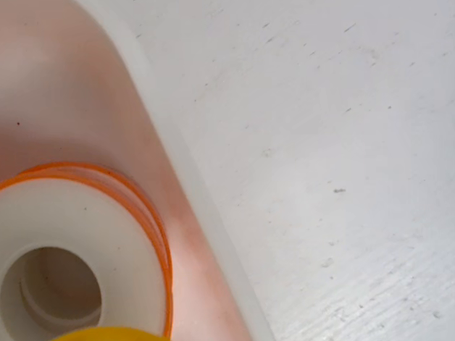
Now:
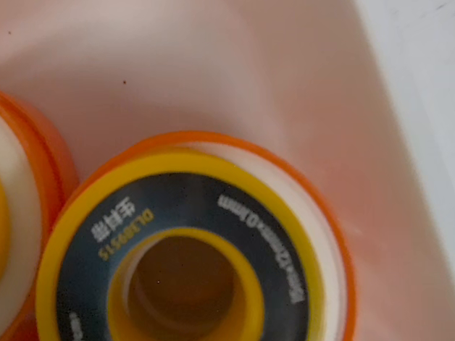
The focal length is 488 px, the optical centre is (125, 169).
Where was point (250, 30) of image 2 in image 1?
[112, 73]
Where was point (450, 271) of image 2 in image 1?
[214, 257]
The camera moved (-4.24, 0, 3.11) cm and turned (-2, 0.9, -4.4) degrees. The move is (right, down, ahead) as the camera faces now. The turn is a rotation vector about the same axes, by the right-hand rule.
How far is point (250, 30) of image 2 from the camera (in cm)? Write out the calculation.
In image 1: (112, 73)
Lens distortion: small, but non-square pixels can throw off triangulation
Estimated depth: about 14.8 cm
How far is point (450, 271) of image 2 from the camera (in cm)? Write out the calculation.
In image 1: (214, 257)
Lens distortion: small, but non-square pixels can throw off triangulation
Estimated depth: about 9.2 cm
